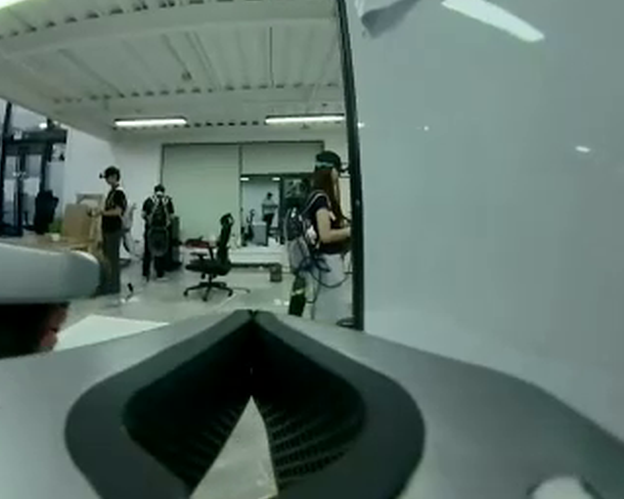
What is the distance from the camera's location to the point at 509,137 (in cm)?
10.9

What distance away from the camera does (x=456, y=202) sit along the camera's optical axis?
15.0cm

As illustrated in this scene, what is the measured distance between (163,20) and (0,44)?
193.4cm

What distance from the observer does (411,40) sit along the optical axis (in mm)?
154

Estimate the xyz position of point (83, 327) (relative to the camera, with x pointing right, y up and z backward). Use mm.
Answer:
(-1282, -527, -1449)

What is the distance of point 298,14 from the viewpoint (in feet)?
6.108

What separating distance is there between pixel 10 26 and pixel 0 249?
11.451 ft

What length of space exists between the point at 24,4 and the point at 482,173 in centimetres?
321.9

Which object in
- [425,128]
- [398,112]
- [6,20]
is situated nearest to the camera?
[425,128]

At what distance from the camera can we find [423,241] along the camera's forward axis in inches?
7.20

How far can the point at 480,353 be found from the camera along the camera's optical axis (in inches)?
5.62

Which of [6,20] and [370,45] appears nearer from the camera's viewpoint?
[370,45]

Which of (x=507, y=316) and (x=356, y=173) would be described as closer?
(x=507, y=316)

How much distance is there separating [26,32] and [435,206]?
361.5 cm

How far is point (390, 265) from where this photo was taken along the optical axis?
228mm

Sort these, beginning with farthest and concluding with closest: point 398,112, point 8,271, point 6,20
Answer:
point 6,20
point 398,112
point 8,271

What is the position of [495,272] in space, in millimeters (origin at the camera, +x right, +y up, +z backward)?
(83, -14, -130)

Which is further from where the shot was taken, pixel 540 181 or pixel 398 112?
pixel 398 112

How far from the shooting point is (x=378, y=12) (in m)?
0.180

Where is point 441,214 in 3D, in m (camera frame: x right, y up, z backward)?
(0.073, 0.017, -0.163)

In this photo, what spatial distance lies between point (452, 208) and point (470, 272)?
1.35 inches

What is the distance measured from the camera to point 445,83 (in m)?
0.138

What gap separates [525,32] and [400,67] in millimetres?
100
